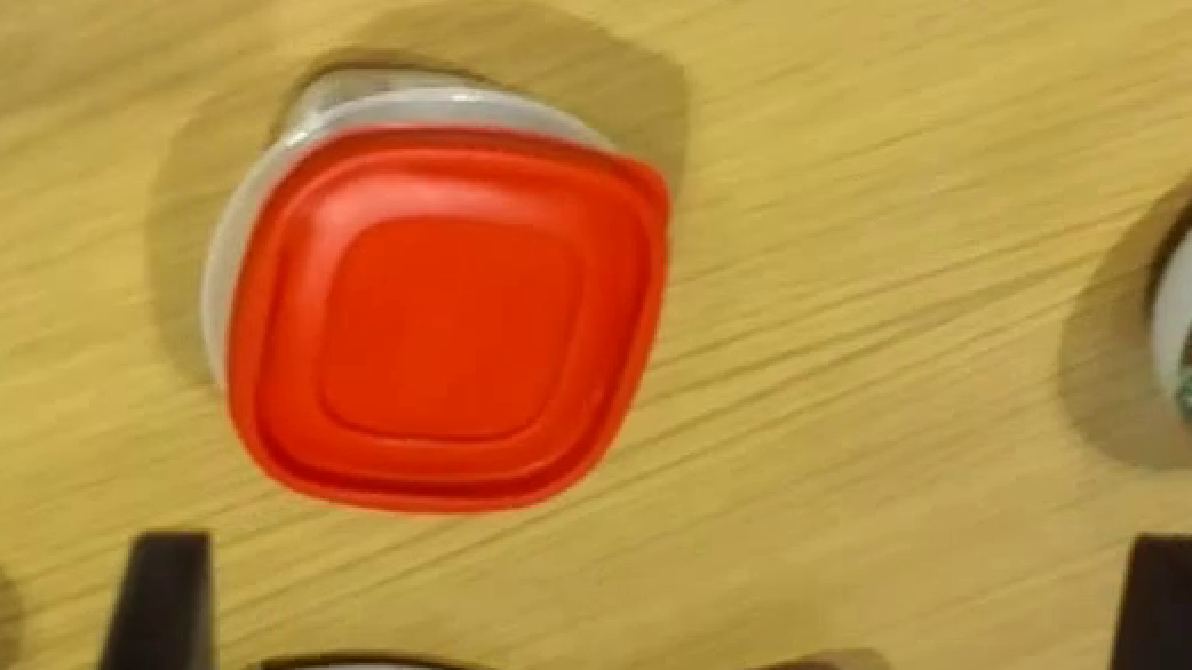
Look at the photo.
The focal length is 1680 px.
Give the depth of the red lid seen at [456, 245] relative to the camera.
Maybe 44.7cm.
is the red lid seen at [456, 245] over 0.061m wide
yes
